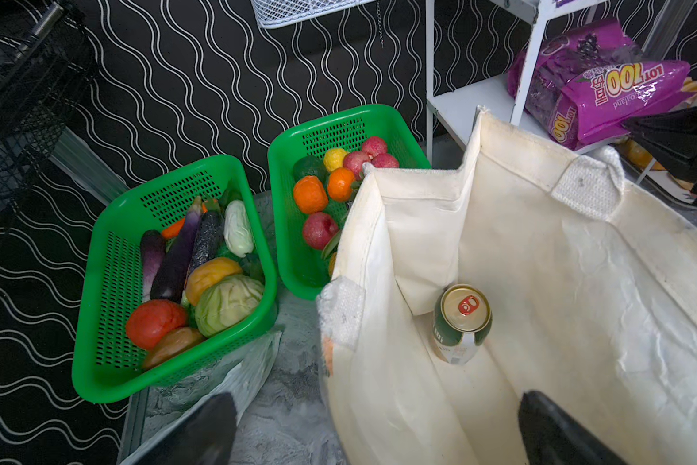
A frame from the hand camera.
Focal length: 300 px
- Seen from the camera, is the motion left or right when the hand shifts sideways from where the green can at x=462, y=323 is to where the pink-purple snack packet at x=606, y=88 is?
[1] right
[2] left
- 1
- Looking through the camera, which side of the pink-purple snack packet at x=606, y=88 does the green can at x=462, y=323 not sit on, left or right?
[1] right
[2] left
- 1
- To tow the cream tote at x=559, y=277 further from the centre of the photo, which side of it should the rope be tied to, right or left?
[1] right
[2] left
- 1
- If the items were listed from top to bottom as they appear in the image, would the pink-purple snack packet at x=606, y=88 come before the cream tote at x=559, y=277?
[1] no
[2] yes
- 2
